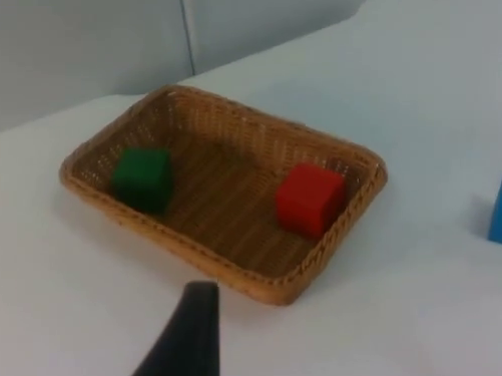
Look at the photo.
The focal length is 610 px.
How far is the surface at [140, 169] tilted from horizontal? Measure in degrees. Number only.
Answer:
1
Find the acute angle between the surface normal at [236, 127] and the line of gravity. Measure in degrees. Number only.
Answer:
72
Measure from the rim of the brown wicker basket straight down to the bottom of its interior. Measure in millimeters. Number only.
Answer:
55
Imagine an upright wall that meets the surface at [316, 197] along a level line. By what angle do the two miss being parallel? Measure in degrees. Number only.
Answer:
85
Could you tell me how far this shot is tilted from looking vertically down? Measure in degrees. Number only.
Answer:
46
